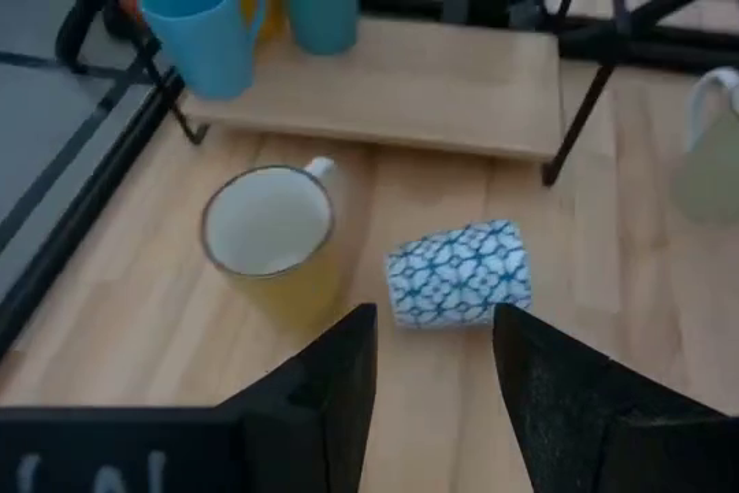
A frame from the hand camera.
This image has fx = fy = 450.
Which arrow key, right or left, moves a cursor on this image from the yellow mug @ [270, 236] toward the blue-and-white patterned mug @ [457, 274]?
Right
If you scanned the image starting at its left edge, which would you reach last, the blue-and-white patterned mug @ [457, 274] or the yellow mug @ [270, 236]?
The blue-and-white patterned mug
